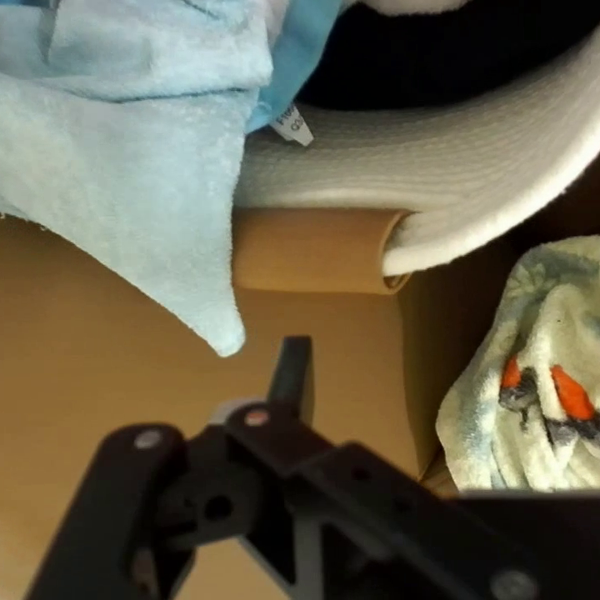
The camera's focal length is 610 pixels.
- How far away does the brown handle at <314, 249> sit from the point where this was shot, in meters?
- Approximately 0.229 m.
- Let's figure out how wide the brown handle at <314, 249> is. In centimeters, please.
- I'd put it at 3.4 cm.
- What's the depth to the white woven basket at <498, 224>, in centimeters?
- Approximately 19.4 cm.
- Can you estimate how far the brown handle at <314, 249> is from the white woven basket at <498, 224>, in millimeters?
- Estimated: 71 mm.
